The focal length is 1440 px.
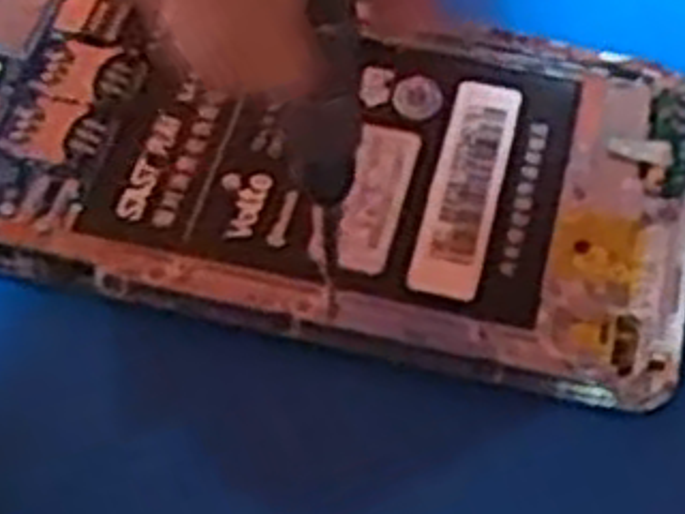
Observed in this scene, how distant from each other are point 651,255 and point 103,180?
0.088 metres

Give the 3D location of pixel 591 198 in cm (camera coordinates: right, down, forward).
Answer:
(4.0, -0.9, 23.2)

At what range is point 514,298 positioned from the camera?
0.219 meters

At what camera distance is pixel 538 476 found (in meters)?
0.205

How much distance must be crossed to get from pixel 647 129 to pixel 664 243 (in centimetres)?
2.3

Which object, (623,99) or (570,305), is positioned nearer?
(570,305)

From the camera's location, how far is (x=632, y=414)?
0.691ft

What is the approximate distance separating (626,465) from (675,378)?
1.7 cm

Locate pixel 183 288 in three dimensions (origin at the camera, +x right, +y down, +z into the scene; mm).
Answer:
(-24, 5, 218)

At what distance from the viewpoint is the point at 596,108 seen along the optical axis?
244mm

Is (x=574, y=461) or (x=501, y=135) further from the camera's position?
(x=501, y=135)

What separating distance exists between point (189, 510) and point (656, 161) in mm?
96

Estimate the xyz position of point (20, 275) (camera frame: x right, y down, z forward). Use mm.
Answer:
(-50, 3, 220)

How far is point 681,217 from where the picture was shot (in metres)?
0.232

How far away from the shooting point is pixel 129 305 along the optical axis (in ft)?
0.718

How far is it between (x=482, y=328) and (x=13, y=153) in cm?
7.9

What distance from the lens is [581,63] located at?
0.819 feet

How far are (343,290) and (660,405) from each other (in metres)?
0.050

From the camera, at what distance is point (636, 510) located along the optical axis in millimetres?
203

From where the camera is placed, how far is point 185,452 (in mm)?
206
